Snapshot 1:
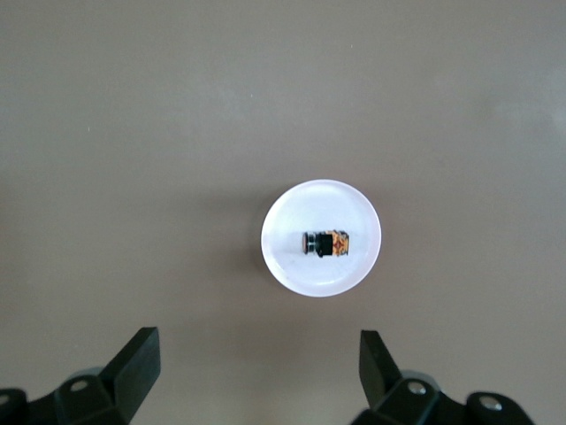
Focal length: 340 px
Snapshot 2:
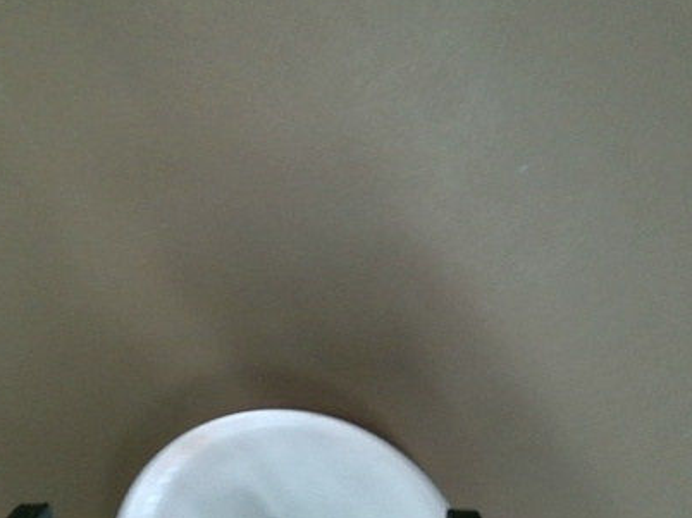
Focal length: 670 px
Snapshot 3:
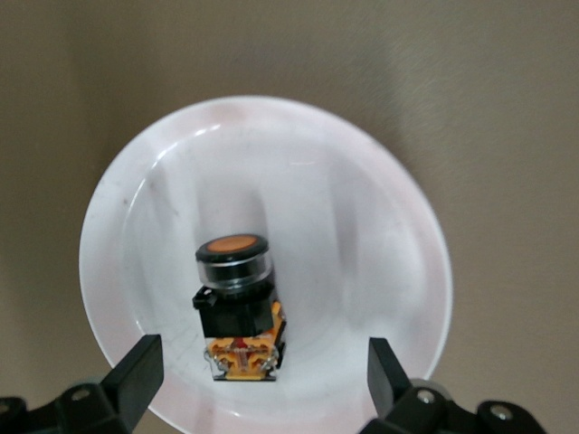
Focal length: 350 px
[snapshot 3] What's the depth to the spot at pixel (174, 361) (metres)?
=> about 0.201 meters
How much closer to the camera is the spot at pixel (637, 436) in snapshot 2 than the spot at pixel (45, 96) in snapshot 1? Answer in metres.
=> 0.157 meters
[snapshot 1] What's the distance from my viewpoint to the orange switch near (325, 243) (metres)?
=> about 0.513 meters
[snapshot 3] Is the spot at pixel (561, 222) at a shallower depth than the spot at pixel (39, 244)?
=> yes
